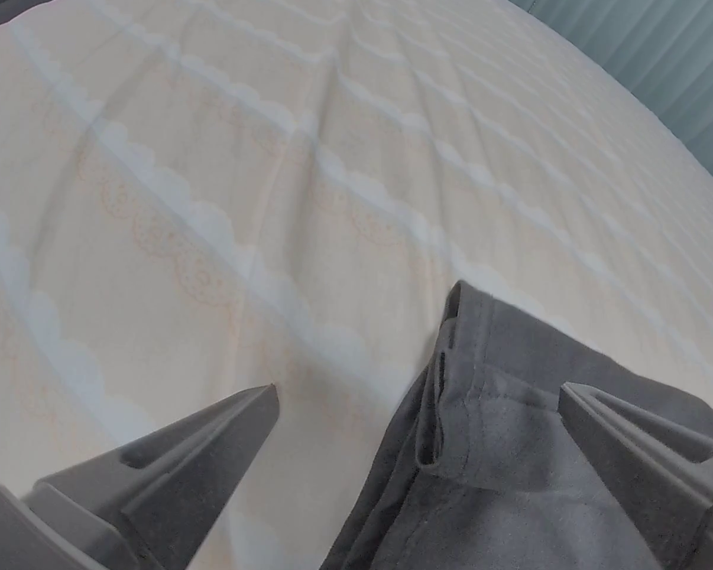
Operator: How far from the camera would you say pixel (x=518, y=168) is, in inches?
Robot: 8.3
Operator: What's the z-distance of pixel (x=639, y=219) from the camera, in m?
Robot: 0.241
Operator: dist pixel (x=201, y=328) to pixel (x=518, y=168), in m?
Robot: 0.236
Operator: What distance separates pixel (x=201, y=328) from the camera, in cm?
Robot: 11.3
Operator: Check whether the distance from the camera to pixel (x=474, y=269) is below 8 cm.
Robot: no
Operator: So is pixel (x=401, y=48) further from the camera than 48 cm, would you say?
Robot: no
